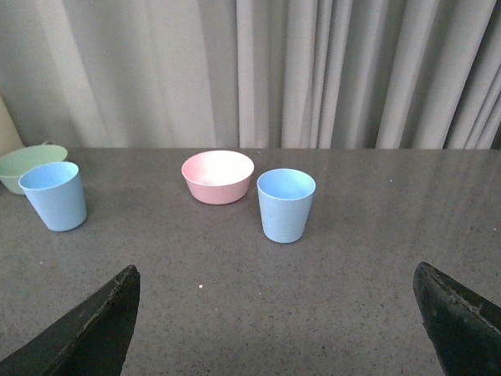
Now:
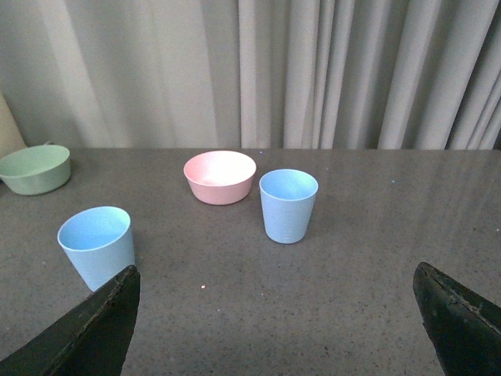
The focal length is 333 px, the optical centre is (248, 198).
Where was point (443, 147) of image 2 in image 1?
[441, 146]
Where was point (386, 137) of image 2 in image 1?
[384, 136]
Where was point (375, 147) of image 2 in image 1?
[373, 146]
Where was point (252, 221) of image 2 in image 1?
[250, 221]
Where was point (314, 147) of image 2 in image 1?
[313, 147]
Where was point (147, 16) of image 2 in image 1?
[145, 16]
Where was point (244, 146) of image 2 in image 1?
[242, 146]
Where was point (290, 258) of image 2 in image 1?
[288, 257]
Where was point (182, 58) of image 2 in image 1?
[180, 58]
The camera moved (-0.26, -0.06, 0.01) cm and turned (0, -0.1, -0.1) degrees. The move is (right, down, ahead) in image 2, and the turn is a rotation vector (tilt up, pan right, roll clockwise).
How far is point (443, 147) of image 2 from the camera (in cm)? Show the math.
In image 1: (441, 146)
Lens distortion: small
Corrected for the turn = (441, 146) rotated by (0, 0.1, 0.1) degrees = (442, 146)
Shift in x = 442 - 443 = -1 px, too small to triangulate
Depth ≈ 70.7 cm
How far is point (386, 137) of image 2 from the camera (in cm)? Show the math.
In image 1: (384, 136)
Lens distortion: small
Corrected for the turn = (384, 136) rotated by (0, 0.1, 0.1) degrees = (385, 136)
Shift in x = 385 - 386 = -1 px, too small to triangulate
Depth ≈ 70.5 cm
